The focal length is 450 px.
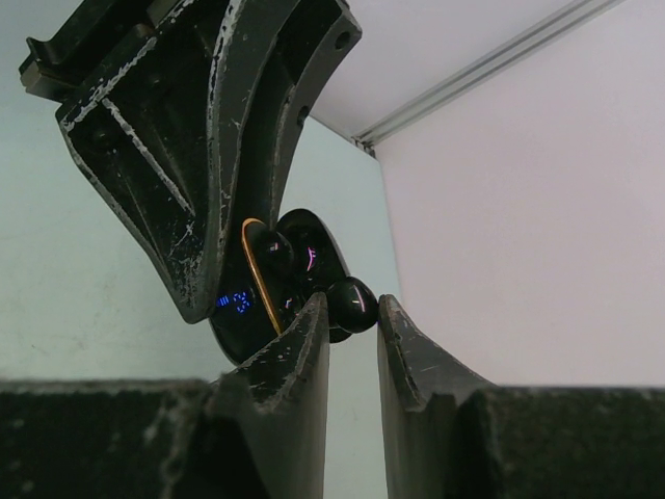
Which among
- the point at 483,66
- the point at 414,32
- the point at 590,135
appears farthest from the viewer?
the point at 483,66

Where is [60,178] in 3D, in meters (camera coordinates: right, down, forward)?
(-0.266, -0.070, 0.449)

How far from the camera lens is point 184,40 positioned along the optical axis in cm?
14.5

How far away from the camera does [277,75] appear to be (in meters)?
0.169

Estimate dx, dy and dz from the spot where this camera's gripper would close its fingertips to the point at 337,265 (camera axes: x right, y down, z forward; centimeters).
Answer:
(-0.5, -1.2, 1.7)

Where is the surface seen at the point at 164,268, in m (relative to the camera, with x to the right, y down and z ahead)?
(-0.059, 0.007, 0.160)

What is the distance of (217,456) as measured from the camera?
0.039 m

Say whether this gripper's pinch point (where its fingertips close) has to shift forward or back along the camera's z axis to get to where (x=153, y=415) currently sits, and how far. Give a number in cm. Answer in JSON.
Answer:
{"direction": "back", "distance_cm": 11.6}

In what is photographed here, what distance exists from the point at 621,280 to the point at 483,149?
0.333 metres

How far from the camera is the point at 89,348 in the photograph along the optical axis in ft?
1.360

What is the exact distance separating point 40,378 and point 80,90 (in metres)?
0.318

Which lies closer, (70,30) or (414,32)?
(70,30)

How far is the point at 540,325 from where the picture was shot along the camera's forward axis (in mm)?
674

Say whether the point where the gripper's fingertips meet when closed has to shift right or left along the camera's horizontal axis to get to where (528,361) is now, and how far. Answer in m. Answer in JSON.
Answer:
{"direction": "right", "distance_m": 0.296}

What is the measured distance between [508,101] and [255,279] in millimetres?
791

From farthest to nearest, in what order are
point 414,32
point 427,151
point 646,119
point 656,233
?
point 427,151, point 414,32, point 646,119, point 656,233

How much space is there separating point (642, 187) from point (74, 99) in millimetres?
715

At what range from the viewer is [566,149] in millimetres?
712

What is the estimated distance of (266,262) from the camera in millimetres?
155

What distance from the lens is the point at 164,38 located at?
0.466ft

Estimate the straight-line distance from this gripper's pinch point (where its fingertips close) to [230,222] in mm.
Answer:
51

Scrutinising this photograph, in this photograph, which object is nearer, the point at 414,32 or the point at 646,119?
the point at 646,119

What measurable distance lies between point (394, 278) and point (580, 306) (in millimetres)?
331

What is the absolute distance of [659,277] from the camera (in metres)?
0.585

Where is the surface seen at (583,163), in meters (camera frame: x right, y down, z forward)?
(0.399, -0.136, 0.688)

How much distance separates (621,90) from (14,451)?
841 mm
